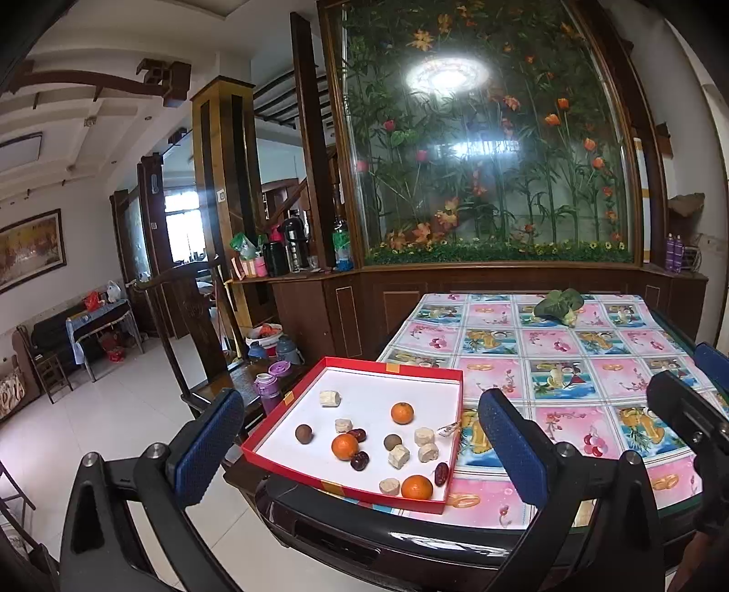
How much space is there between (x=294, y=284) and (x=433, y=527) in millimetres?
1690

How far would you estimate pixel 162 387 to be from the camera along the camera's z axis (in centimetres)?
195.9

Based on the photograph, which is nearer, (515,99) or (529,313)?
(529,313)

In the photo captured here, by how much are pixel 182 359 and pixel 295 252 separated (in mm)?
1813

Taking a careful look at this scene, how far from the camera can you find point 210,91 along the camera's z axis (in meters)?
1.620

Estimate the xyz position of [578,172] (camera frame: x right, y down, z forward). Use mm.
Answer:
(1238, -772, 1102)

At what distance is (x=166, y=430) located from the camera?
4.661 feet

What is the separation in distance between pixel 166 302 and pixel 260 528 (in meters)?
3.238

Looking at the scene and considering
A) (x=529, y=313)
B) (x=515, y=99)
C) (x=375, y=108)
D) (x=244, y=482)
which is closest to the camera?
(x=244, y=482)

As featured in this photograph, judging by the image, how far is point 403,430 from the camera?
365mm

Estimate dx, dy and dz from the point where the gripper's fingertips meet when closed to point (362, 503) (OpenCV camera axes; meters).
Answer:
(0.001, 0.188, 0.133)

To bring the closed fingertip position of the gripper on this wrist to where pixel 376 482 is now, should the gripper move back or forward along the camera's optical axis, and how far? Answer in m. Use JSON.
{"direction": "forward", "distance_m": 0.154}

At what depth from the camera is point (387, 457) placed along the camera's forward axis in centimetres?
32.1

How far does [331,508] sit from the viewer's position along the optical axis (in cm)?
25.6

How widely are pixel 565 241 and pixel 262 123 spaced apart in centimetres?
440.1

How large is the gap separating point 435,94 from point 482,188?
64.5 cm

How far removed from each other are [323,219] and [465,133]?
1.044 meters

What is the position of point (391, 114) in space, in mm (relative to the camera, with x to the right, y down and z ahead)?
(180, -1168, 1397)

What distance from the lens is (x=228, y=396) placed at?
9.5cm

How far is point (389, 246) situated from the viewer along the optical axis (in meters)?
1.700

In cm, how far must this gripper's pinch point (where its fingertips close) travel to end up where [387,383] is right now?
36.7

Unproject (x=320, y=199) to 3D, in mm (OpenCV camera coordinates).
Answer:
(-269, -711, 1724)

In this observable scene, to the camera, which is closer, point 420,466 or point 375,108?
point 420,466

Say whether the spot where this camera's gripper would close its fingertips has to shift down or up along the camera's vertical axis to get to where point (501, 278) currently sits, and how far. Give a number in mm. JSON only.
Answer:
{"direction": "up", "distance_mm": 200}

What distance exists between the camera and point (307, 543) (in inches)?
8.94

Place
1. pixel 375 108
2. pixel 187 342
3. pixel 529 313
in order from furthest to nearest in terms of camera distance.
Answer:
pixel 187 342 > pixel 375 108 > pixel 529 313

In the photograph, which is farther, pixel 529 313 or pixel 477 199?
pixel 477 199
